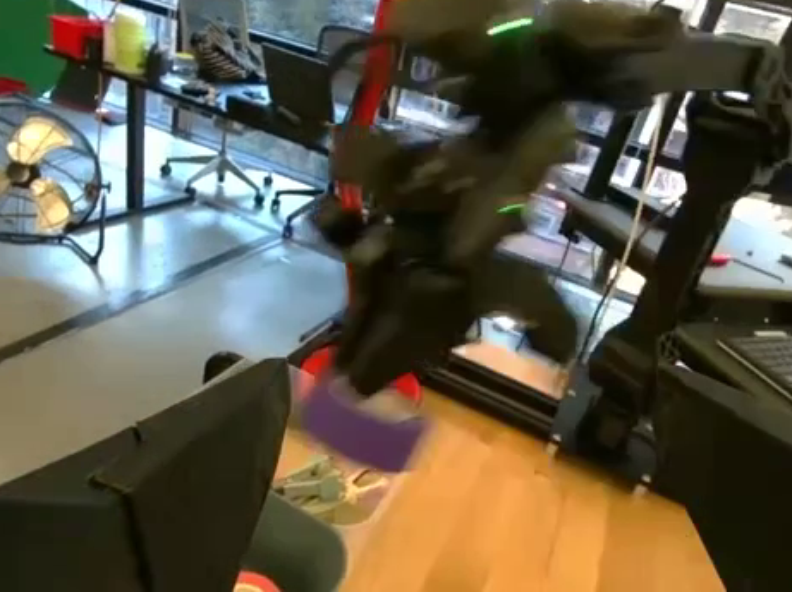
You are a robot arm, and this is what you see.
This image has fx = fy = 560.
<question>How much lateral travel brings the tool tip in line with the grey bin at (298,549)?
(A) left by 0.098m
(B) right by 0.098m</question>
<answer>A</answer>
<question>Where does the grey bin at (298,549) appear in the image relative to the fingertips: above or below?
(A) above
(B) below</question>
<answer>B</answer>
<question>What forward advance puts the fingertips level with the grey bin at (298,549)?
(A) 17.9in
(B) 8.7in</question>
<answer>B</answer>
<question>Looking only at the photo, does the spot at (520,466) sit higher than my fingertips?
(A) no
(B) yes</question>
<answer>A</answer>
